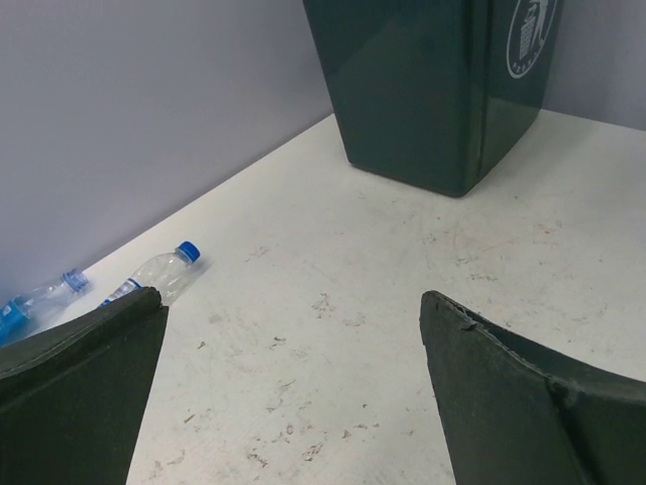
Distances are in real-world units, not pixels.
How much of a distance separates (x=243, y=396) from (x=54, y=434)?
0.398m

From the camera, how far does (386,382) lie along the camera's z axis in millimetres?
438

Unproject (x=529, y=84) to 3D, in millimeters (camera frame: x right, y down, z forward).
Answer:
(283, -217, 612)

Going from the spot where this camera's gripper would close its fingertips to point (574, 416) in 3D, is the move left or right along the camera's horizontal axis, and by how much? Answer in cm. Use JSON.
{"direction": "right", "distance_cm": 4.8}

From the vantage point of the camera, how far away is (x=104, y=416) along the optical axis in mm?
102

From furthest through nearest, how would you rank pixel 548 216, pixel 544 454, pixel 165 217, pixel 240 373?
pixel 165 217
pixel 548 216
pixel 240 373
pixel 544 454

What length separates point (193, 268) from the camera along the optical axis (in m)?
0.621

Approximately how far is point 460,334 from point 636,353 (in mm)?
401

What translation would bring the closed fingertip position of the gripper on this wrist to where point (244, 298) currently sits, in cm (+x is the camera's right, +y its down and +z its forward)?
(-9.0, 5.3, 41.1)

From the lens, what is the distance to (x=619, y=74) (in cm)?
67.9

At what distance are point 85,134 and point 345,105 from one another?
0.370m

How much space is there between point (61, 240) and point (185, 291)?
0.219 meters

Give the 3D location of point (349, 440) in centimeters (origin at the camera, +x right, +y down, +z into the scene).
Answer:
(2.5, 18.3, 40.4)

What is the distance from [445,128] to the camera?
0.539m

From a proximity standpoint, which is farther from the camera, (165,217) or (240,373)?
(165,217)

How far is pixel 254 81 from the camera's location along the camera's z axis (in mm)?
742

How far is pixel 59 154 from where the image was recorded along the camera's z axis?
58.6cm

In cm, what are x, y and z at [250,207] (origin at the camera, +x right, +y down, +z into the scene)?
(-11.7, -5.6, 70.0)

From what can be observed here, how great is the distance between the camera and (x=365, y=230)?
0.609m

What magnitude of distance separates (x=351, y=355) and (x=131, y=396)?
0.369m

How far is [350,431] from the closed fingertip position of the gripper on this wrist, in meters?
0.307

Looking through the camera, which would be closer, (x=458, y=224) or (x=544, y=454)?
(x=544, y=454)

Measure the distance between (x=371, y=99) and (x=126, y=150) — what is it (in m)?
0.369

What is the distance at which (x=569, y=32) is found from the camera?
69.4cm

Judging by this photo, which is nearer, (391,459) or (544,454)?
(544,454)

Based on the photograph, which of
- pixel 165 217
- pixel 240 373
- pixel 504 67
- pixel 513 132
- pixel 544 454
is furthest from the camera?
pixel 165 217

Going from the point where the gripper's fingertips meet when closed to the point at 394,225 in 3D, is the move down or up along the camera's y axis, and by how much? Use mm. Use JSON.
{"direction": "up", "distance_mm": 41}
